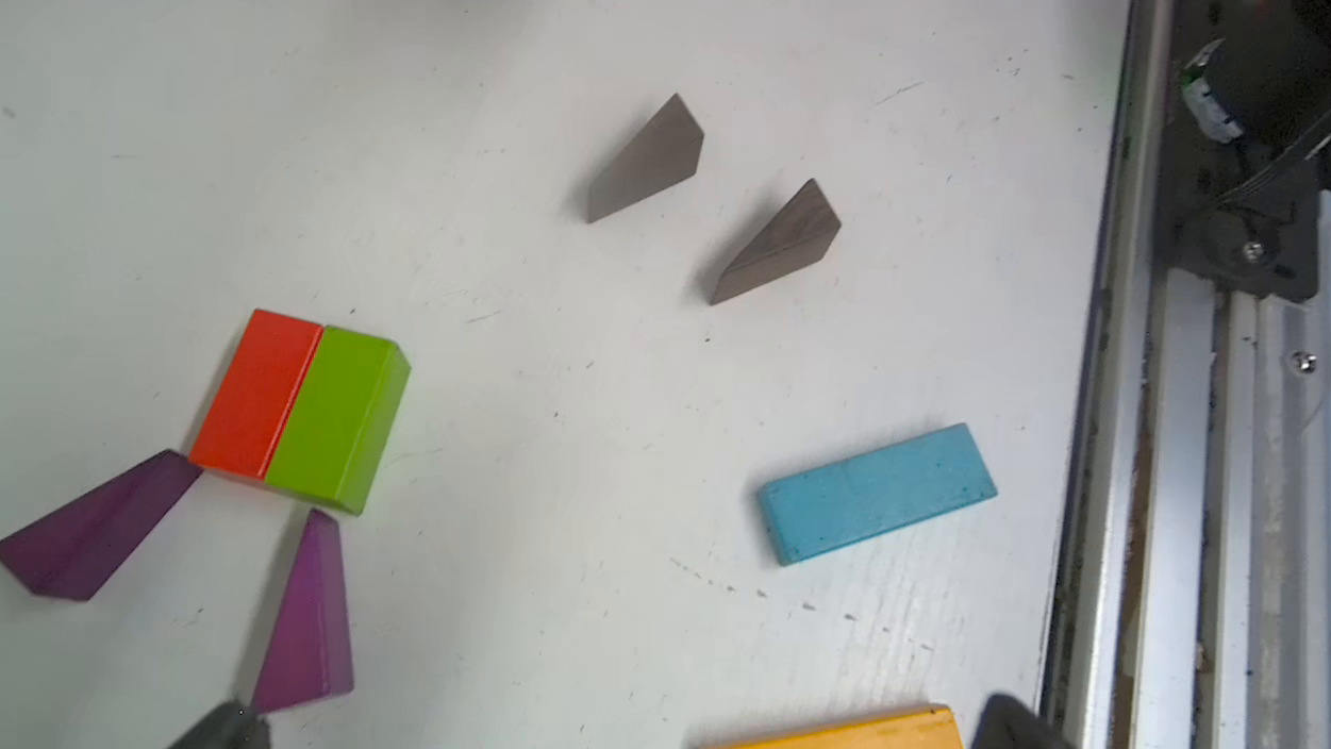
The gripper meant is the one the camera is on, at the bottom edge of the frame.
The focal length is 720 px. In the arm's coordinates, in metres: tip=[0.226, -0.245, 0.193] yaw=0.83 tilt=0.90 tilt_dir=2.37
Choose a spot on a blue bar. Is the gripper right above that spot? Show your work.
Blue bar: pixel (902, 484)
Where the gripper would land: (605, 704)
Error right in the image ≈ 0.117 m
Error up in the image ≈ 0.073 m
Image right, in the arm's axes = (cos(yaw), sin(yaw)) = (cos(0.83), sin(0.83)) = (0.675, 0.738)
Image up, in the arm's axes = (-sin(yaw), cos(yaw)) = (-0.738, 0.675)
Move = error right * image right + error up * image up = 0.117 * (0.675, 0.738) + 0.073 * (-0.738, 0.675) = (0.025, 0.136) m
New position = tip + move = (0.226, -0.245) + (0.025, 0.136) = (0.251, -0.109) m
Distance to move = sqrt(0.025^2 + 0.136^2) = 0.138 m
Lined up (within 0.02 m)? 0.138 >= 0.02, so no
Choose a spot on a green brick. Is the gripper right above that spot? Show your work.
Green brick: pixel (335, 431)
Where the gripper would land: (605, 704)
Error right in the image ≈ -0.100 m
Error up in the image ≈ 0.087 m
Image right, in the arm's axes = (cos(yaw), sin(yaw)) = (cos(0.83), sin(0.83)) = (0.675, 0.738)
Image up, in the arm's axes = (-sin(yaw), cos(yaw)) = (-0.738, 0.675)
Move = error right * image right + error up * image up = -0.100 * (0.675, 0.738) + 0.087 * (-0.738, 0.675) = (-0.132, -0.015) m
New position = tip + move = (0.226, -0.245) + (-0.132, -0.015) = (0.094, -0.260) m
Distance to move = sqrt((-0.132)^2 + (-0.015)^2) = 0.133 m
Lined up (within 0.02 m)? 0.133 >= 0.02, so no
